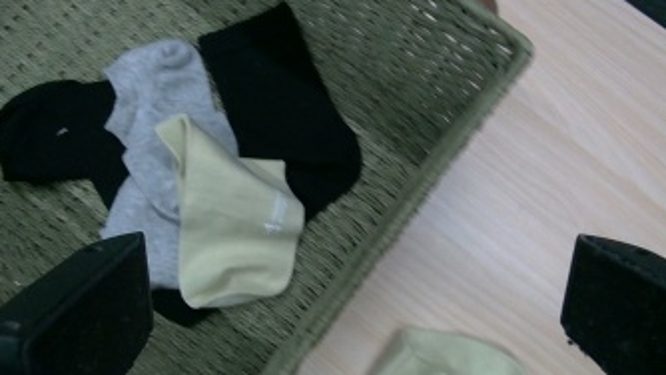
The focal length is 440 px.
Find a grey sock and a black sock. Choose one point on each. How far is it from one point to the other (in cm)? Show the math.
Grey sock: at (150, 92), depth ≈ 30.0 cm
Black sock: at (282, 92), depth ≈ 31.6 cm
Gap across the image ≈ 9.0 cm
Depth gap = 31.6 - 30.0 = 1.6 cm
Distance = √(gap across the image² + depth gap²) = √(9.0² + 1.6²) = 9.1 cm
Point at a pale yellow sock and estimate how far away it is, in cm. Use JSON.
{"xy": [230, 222], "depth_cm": 28.1}
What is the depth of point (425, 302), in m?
0.308
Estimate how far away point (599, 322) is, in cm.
8.5
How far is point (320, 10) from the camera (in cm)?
29.5
